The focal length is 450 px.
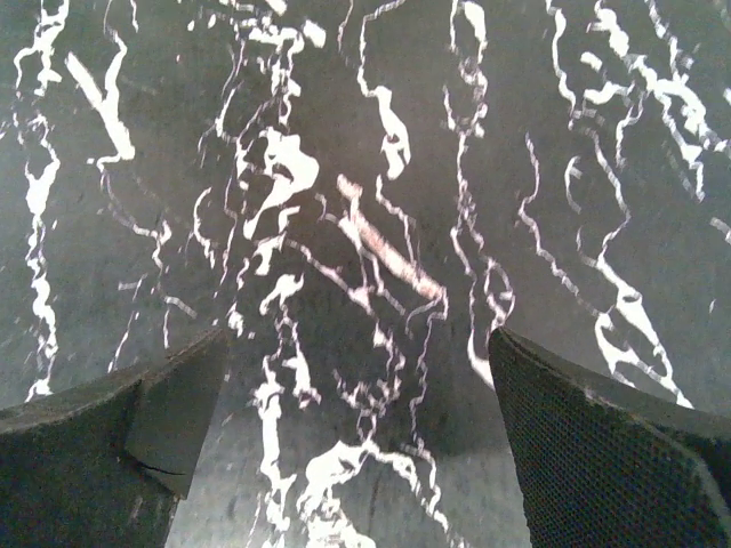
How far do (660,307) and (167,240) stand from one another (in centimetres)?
22.3

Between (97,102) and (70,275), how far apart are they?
3.82 inches

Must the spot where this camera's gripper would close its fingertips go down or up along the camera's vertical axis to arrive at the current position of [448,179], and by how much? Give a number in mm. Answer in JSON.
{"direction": "up", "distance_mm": 67}

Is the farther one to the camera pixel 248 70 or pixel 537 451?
pixel 248 70

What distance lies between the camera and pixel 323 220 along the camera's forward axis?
20.9cm

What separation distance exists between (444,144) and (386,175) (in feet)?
0.108

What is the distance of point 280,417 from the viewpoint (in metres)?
0.185

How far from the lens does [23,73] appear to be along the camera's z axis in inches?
9.59

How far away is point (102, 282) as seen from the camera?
20.6 centimetres

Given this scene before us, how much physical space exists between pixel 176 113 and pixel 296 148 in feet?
0.224

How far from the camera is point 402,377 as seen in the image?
18.7 cm

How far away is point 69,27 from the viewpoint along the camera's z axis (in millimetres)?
252

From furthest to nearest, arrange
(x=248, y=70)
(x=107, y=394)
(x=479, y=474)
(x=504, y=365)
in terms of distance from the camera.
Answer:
1. (x=248, y=70)
2. (x=479, y=474)
3. (x=504, y=365)
4. (x=107, y=394)

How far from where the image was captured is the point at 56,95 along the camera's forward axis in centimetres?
23.8

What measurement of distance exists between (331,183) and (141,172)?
96 mm

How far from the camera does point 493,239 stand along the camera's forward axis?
20.3 cm

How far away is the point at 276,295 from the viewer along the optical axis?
20.0 cm

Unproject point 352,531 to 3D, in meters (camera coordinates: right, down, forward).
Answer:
(-0.005, 0.097, 0.171)

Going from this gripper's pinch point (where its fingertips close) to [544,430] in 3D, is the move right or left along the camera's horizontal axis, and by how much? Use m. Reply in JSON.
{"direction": "right", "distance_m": 0.045}

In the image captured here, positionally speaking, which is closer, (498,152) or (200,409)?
(200,409)

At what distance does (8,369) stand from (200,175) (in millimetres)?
121

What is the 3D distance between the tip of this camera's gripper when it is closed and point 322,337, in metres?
0.048

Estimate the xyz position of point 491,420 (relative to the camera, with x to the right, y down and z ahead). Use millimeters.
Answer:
(51, 57, 181)

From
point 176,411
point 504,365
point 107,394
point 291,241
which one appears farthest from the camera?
point 291,241

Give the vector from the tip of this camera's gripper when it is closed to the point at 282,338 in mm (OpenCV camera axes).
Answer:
(-34, 6, 45)

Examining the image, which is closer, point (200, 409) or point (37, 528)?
point (37, 528)

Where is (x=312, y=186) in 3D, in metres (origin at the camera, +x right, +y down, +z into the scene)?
(-0.026, -0.044, 0.215)
